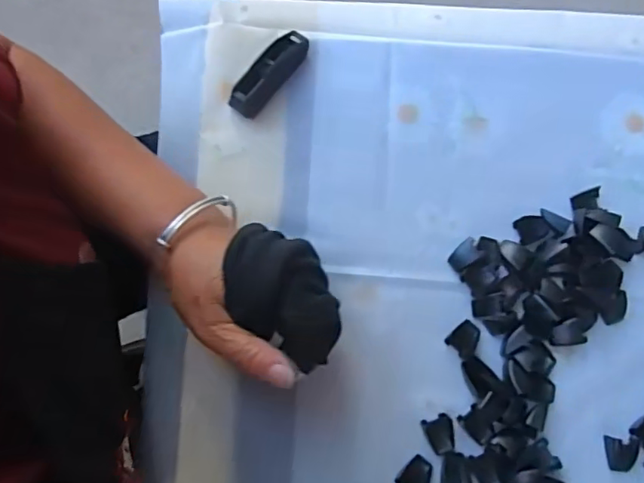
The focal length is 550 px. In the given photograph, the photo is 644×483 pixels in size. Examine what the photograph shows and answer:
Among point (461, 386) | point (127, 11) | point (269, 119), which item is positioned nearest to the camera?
point (461, 386)

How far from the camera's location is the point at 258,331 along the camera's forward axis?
30.7 centimetres

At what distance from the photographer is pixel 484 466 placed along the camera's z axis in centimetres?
35.5

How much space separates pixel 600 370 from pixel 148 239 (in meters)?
0.309

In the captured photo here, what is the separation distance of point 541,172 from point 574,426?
17.7 centimetres

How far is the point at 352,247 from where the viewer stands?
1.269 feet

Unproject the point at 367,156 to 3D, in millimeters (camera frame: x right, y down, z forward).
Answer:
(33, -62, 406)

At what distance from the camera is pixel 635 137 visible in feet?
1.383

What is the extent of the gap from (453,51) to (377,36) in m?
0.060

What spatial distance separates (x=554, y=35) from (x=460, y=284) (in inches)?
8.39

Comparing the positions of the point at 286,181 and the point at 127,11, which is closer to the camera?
the point at 286,181

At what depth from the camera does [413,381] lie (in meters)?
0.368

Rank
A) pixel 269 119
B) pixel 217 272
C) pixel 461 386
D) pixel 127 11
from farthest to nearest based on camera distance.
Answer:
pixel 127 11 → pixel 269 119 → pixel 461 386 → pixel 217 272

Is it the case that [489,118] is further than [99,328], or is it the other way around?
[489,118]

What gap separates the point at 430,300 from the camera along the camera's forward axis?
0.379 metres

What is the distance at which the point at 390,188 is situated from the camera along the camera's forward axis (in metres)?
0.402

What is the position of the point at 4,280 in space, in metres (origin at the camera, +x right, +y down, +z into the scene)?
(-0.183, 0.022, 0.319)

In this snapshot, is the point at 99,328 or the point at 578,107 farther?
the point at 578,107

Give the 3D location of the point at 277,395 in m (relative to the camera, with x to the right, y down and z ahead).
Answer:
(-0.029, 0.103, 0.369)

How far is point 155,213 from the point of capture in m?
0.339

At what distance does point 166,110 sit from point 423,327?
279 millimetres

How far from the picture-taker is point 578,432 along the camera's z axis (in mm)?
363

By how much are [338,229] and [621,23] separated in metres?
0.283
